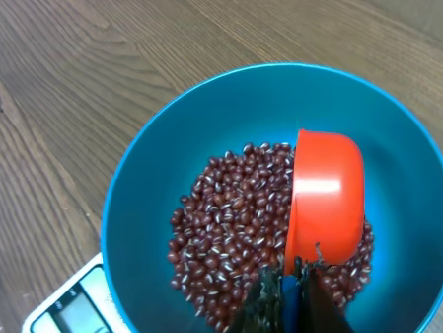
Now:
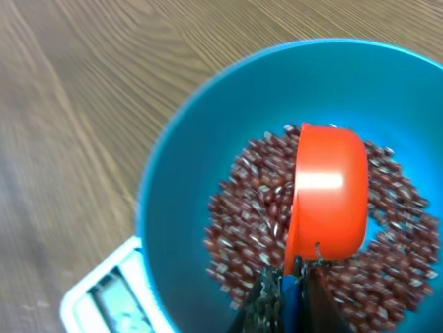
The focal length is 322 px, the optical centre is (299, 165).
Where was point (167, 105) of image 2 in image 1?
[127, 121]
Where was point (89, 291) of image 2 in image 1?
[49, 311]
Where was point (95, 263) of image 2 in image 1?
[55, 282]
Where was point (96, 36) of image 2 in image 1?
[48, 50]
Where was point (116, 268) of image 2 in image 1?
[78, 285]
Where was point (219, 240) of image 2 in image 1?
[182, 252]
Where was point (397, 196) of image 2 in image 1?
hidden
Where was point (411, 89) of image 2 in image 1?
[355, 107]
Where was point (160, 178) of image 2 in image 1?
[122, 197]
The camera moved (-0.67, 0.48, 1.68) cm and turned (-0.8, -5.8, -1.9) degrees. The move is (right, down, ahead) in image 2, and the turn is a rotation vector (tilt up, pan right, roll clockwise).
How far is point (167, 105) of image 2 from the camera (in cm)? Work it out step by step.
Match in image 1: (127, 121)
Lens distortion: small
Corrected for the turn = (127, 121) rotated by (0.8, 5.8, 1.9) degrees = (168, 114)
Disparity in y = 114 - 105 = 9 px, too small to triangulate
Estimated depth: about 29.7 cm
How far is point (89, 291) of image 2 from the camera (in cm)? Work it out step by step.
Match in image 1: (49, 311)
Lens distortion: small
Corrected for the turn = (49, 311) rotated by (0.8, 5.8, 1.9) degrees = (95, 289)
Disparity in x = 95 - 89 = 6 px, too small to triangulate
Estimated depth: about 20.5 cm
